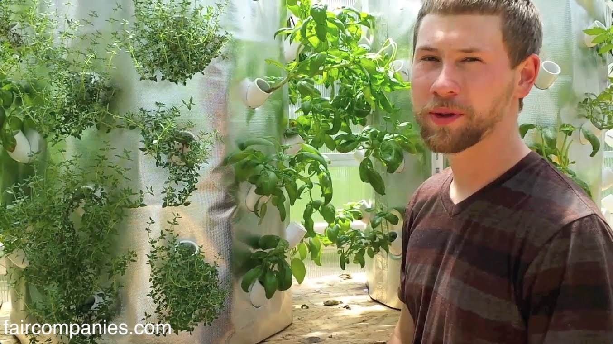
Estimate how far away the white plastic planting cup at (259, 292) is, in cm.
119.4
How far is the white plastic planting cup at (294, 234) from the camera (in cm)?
138.1
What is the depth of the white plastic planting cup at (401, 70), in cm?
139.6
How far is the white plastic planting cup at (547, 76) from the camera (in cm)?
119.3
